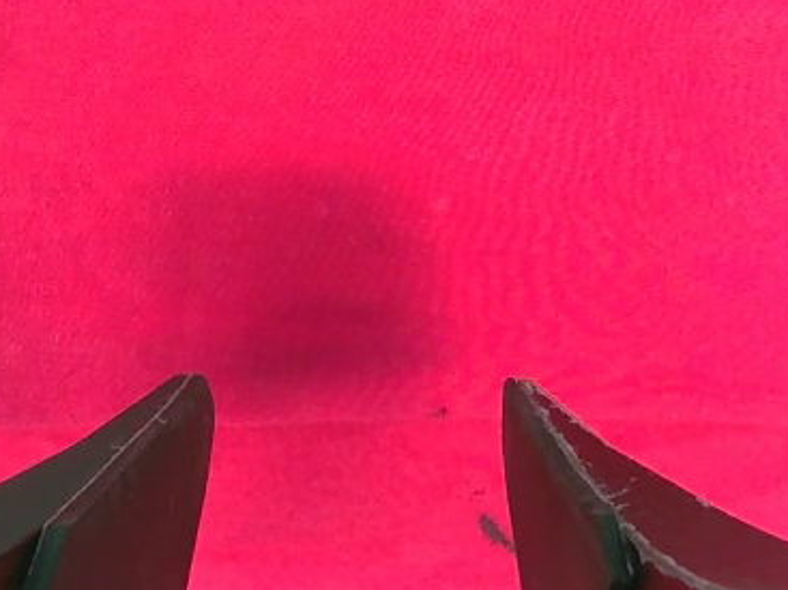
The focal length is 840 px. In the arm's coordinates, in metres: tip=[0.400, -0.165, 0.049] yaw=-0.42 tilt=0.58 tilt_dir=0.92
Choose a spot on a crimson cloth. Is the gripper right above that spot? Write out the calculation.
Crimson cloth: at (112, 89)
Going straight down, the gripper lands at: (339, 332)
Offset right in the picture: about -0.042 m
Offset up in the picture: about 0.052 m
Picture right, in the arm's axes = (cos(yaw), sin(yaw)) = (cos(-0.42), sin(-0.42)) = (0.913, -0.408)
Picture up, in the arm's axes = (-sin(yaw), cos(yaw)) = (0.408, 0.913)
Move = offset right * picture right + offset up * picture up = -0.042 * (0.913, -0.408) + 0.052 * (0.408, 0.913) = (-0.017, 0.065) m
Goal = tip + move = (0.400, -0.165) + (-0.017, 0.065) = (0.383, -0.100) m
Length of the move = sqrt((-0.017)^2 + 0.065^2) = 0.067 m
Lined up (within 0.02 m)? 0.067 >= 0.02, so no
